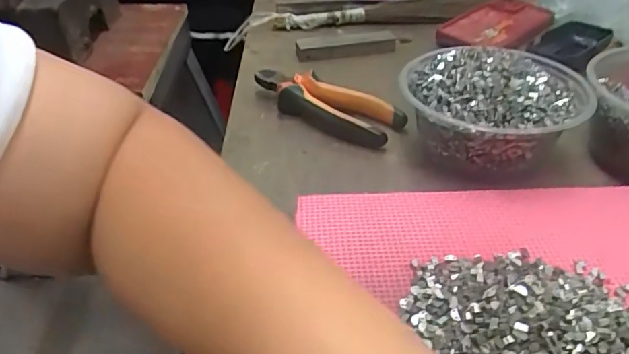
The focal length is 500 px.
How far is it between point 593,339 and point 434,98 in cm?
18.7

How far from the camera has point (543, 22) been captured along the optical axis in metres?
0.620

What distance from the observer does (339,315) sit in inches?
6.25

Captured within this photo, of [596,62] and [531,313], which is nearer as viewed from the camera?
[531,313]

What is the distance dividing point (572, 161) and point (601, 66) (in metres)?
0.078

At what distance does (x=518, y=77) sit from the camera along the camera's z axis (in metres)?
0.359

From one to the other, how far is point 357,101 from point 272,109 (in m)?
0.078

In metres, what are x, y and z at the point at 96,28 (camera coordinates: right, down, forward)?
(-0.292, -0.199, 0.672)

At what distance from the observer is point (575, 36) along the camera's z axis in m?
0.553

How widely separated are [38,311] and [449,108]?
1.139m

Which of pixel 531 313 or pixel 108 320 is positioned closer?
pixel 531 313

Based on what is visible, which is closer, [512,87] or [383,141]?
[512,87]

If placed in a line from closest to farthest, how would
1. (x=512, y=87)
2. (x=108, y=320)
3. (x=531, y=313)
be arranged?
1. (x=531, y=313)
2. (x=512, y=87)
3. (x=108, y=320)

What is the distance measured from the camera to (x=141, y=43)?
68.3 cm

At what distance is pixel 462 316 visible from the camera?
24.5cm

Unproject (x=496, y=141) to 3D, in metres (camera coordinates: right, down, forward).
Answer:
(0.122, -0.024, 0.336)

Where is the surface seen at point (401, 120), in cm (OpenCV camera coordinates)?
(7.5, -4.8, 43.1)

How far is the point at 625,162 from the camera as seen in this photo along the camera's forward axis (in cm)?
36.2

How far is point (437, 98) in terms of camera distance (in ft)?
1.165

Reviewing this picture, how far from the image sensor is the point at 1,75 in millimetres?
199

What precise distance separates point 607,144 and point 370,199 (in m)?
0.185

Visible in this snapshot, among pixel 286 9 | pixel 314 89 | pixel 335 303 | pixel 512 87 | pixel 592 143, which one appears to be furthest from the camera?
pixel 286 9
